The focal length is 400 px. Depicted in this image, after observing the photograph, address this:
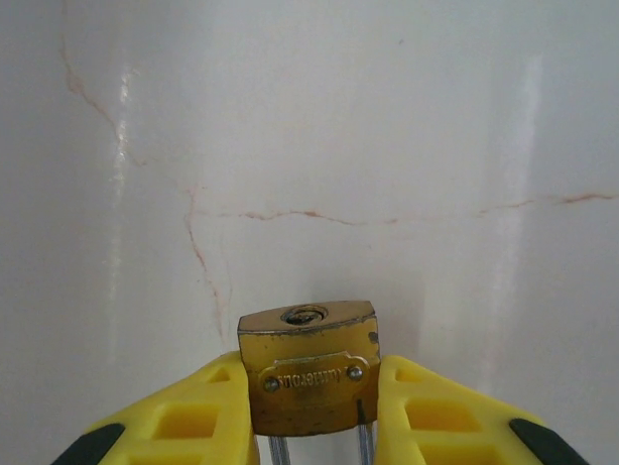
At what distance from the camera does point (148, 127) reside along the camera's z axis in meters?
0.11

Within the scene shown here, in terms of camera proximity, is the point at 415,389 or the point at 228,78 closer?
the point at 415,389

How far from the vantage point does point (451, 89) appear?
0.11 meters

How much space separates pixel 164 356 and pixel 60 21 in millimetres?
98

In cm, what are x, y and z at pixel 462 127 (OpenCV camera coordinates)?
(4.2, -2.9, 10.8)

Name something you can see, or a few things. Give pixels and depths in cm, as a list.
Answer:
- brass padlock (307, 380): 8.0 cm

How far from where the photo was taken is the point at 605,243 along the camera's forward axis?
11.0 centimetres

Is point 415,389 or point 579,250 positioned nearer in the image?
point 415,389

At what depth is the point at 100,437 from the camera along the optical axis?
0.06 metres

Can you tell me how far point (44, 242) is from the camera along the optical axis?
0.11 m

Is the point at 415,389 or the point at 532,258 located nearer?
the point at 415,389

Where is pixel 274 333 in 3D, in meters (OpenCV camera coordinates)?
(-0.007, 0.020, 0.080)

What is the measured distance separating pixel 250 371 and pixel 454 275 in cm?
6.4

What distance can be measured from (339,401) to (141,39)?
106 millimetres

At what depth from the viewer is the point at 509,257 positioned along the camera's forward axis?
11.1cm

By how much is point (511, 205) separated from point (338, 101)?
2.21 inches

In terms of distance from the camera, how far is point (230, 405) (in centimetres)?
7.0

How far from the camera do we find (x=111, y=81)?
10.9 centimetres
